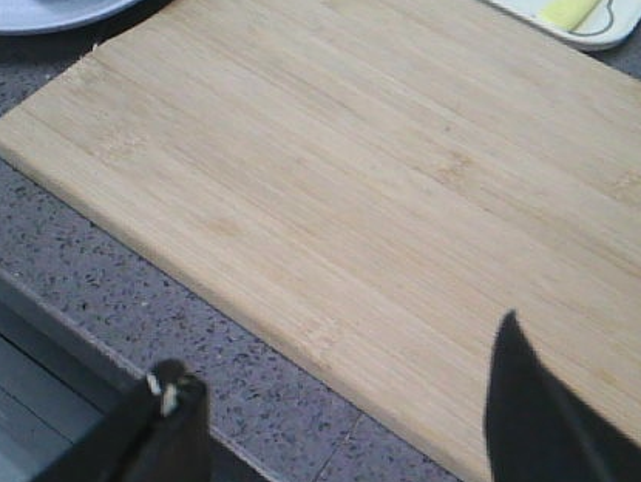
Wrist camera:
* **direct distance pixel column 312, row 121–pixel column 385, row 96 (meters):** 0.042
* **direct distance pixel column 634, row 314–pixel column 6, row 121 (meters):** 0.297
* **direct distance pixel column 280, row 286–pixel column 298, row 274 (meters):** 0.010
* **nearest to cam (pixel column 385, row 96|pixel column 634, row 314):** pixel column 634, row 314
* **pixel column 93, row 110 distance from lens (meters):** 0.367
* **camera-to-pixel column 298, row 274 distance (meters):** 0.327
